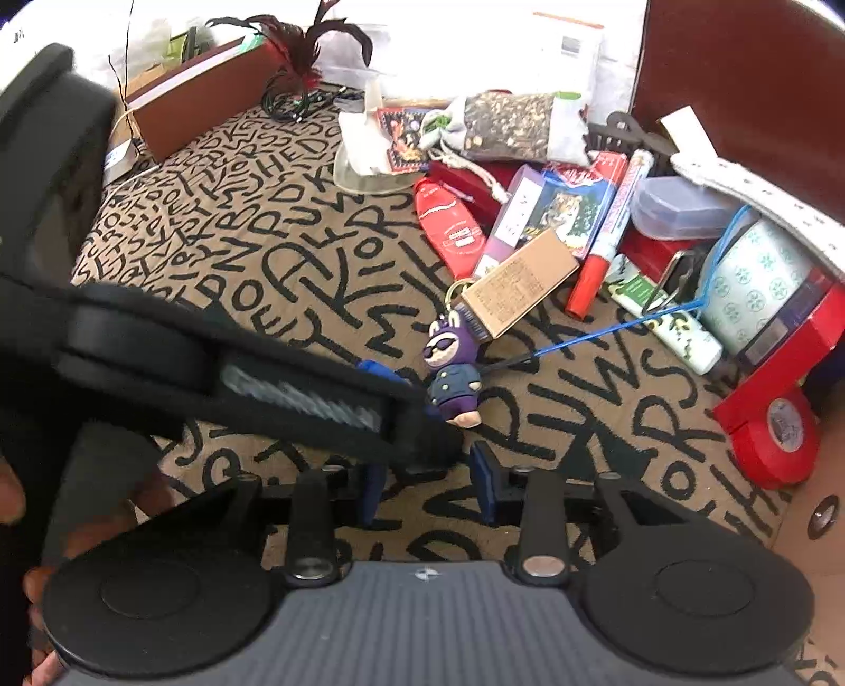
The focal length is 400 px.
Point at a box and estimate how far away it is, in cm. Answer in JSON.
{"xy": [497, 301], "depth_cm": 21.1}
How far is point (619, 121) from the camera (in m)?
0.254
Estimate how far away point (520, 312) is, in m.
0.208
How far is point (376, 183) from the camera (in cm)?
29.6
